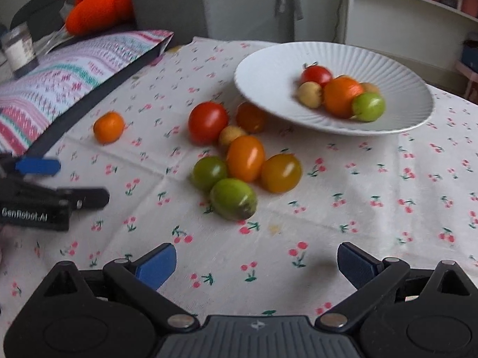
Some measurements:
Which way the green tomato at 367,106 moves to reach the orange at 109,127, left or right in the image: left.
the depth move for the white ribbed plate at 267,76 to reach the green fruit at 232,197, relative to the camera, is closer
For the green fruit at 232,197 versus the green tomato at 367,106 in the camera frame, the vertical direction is down.
